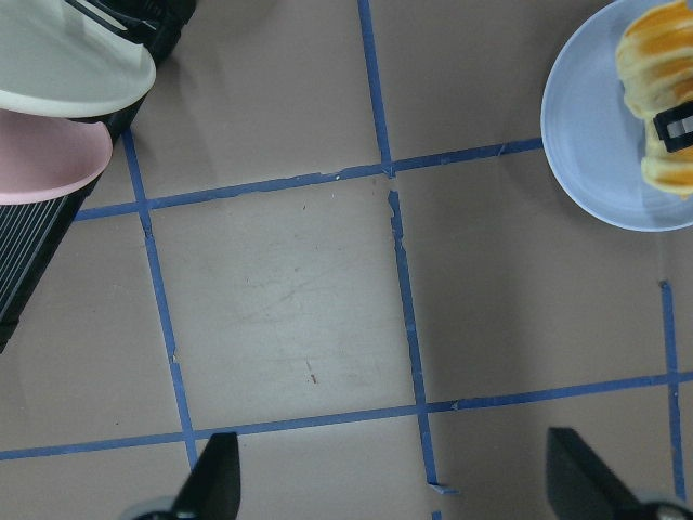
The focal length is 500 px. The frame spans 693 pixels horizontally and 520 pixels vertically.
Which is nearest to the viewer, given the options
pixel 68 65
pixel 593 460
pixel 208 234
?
pixel 593 460

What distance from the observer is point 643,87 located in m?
0.405

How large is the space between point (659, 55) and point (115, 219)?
495 mm

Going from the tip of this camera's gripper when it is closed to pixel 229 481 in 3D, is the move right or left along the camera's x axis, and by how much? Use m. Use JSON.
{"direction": "left", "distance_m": 0.045}

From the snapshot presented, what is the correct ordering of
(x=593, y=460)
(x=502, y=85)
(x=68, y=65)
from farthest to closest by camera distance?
(x=502, y=85) > (x=68, y=65) > (x=593, y=460)

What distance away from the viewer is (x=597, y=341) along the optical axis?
477mm

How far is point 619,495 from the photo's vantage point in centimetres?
11.0

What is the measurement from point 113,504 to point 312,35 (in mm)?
516

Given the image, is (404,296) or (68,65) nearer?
(68,65)

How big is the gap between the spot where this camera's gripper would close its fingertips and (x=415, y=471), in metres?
0.383

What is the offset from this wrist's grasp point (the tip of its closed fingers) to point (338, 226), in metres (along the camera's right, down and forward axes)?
(-0.023, -0.091, 0.315)

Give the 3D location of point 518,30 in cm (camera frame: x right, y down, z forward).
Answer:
(14.8, -20.3, 44.1)

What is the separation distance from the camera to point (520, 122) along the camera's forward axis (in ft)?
1.484

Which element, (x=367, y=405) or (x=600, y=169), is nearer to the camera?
(x=600, y=169)

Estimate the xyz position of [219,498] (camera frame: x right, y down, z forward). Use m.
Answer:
(-0.032, 0.059, 0.125)

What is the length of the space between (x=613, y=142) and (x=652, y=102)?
0.160 feet

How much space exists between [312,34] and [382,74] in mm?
72

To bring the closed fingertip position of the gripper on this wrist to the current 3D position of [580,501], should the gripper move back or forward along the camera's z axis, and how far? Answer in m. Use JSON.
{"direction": "back", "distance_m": 0.038}

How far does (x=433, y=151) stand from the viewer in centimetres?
46.0

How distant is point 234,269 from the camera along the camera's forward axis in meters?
0.487

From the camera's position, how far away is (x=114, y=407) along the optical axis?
51.5 centimetres

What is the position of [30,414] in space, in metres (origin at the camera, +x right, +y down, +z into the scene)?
(-0.332, 0.159, 0.522)

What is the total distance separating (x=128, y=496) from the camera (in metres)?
0.529

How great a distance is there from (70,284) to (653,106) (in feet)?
1.807

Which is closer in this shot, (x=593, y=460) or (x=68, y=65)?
(x=593, y=460)

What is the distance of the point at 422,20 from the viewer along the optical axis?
44.4 cm

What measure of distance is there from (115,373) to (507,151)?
44.0 centimetres
